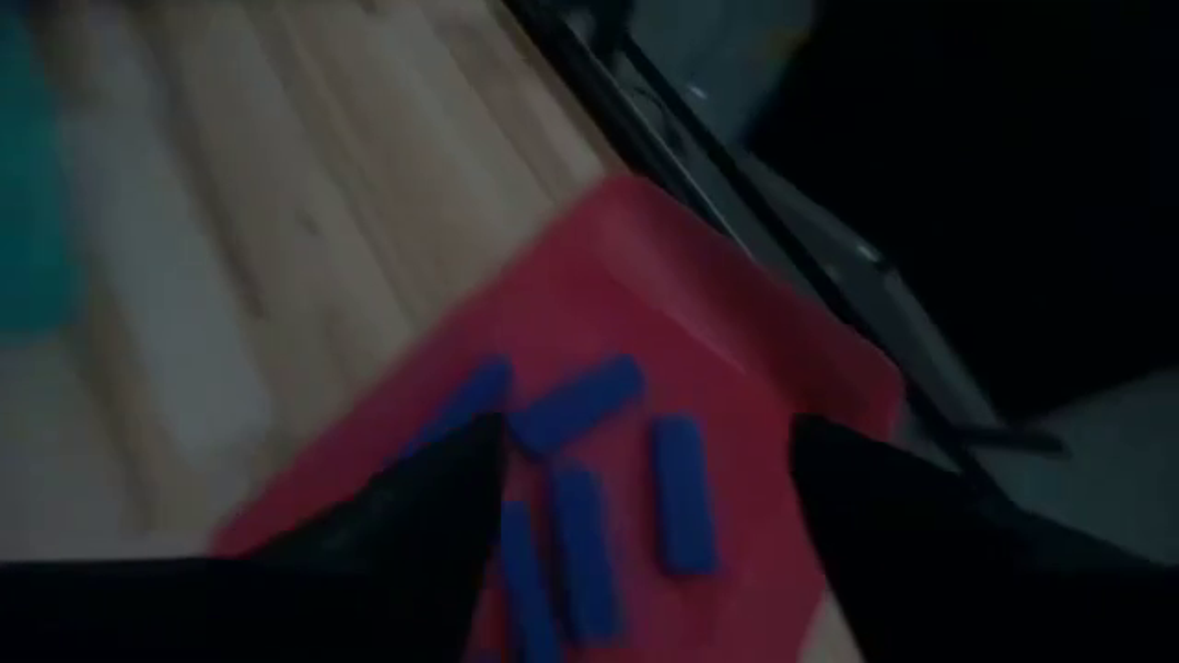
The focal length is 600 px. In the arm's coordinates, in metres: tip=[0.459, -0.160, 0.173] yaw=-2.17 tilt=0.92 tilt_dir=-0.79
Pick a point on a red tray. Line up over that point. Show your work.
Red tray: pixel (632, 284)
Going straight down, the gripper lands at: (521, 573)
Gap right in the image ≈ 0.058 m
Gap up in the image ≈ 0.168 m
Image right, in the arm's axes = (cos(yaw), sin(yaw)) = (cos(-2.17), sin(-2.17)) = (-0.564, -0.826)
Image up, in the arm's axes = (-sin(yaw), cos(yaw)) = (0.826, -0.564)
Move = gap right * image right + gap up * image up = 0.058 * (-0.564, -0.826) + 0.168 * (0.826, -0.564) = (0.106, -0.143) m
New position = tip + move = (0.459, -0.160) + (0.106, -0.143) = (0.565, -0.303) m
Distance to move = sqrt(0.106^2 + (-0.143)^2) = 0.178 m
Already lined up (within 0.02 m)? 0.178 >= 0.02, so no
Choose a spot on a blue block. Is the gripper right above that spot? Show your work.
Blue block: pixel (682, 476)
Going straight down, the gripper lands at: (521, 573)
Gap right in the image ≈ 0.078 m
Gap up in the image ≈ 0.051 m
Image right, in the arm's axes = (cos(yaw), sin(yaw)) = (cos(-2.17), sin(-2.17)) = (-0.564, -0.826)
Image up, in the arm's axes = (-sin(yaw), cos(yaw)) = (0.826, -0.564)
Move = gap right * image right + gap up * image up = 0.078 * (-0.564, -0.826) + 0.051 * (0.826, -0.564) = (-0.002, -0.093) m
New position = tip + move = (0.459, -0.160) + (-0.002, -0.093) = (0.457, -0.253) m
Distance to move = sqrt((-0.002)^2 + (-0.093)^2) = 0.093 m
Lined up (within 0.02 m)? 0.093 >= 0.02, so no
